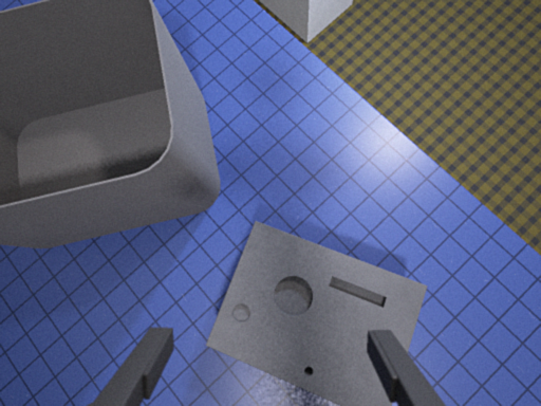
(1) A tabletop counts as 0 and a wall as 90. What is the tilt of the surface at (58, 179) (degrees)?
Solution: 0°.
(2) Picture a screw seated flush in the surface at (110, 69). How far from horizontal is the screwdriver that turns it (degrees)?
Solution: 0°.
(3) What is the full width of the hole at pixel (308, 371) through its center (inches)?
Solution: 0.4 inches.
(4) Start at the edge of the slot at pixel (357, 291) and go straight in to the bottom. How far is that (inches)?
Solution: 0.4 inches.
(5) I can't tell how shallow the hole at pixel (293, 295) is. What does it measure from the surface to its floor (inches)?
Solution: 0.3 inches.
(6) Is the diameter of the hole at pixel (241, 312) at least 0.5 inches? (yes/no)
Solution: Yes.
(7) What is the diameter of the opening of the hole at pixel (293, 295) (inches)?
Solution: 1.7 inches.
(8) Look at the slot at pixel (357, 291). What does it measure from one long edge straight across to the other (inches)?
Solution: 0.5 inches.
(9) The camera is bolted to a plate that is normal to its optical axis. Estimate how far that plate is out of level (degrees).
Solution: 13°.
